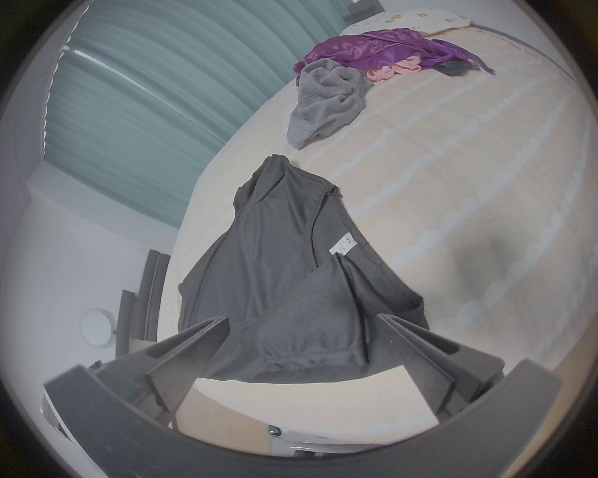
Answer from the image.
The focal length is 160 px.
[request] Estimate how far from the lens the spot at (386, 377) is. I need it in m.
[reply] 0.111 m
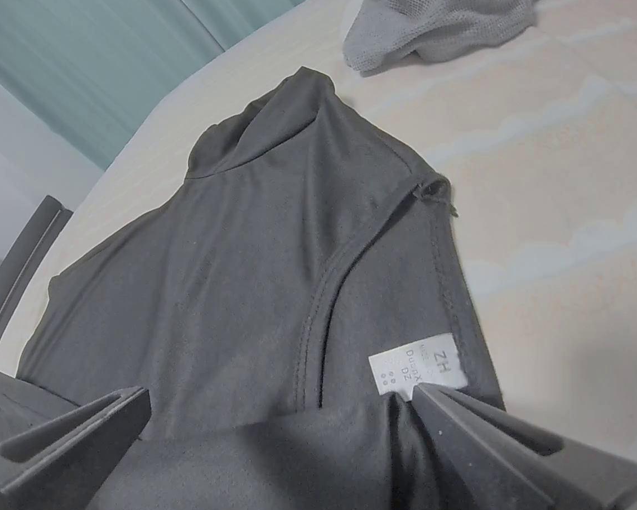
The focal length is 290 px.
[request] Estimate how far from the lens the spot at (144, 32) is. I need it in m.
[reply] 1.139 m
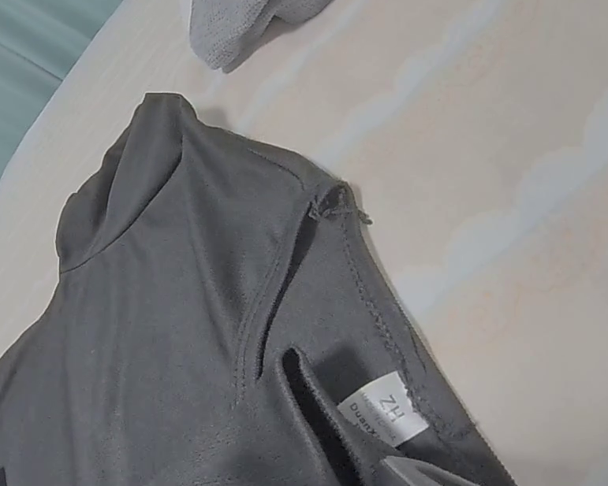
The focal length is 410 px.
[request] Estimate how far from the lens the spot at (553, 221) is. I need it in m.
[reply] 0.117 m
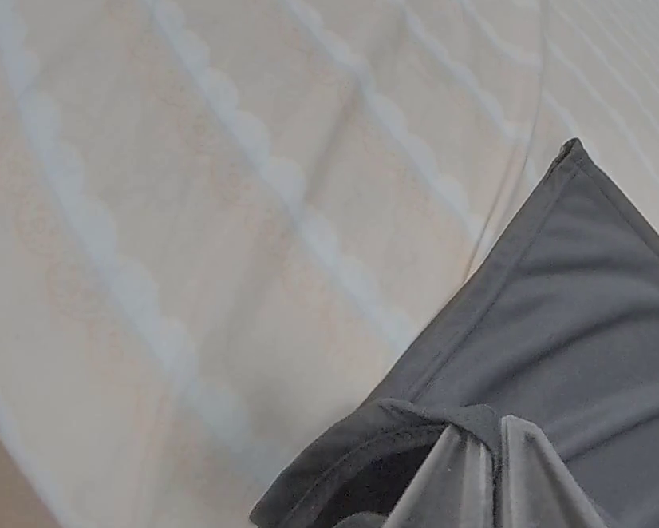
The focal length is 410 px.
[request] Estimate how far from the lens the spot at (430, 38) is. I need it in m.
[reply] 0.258 m
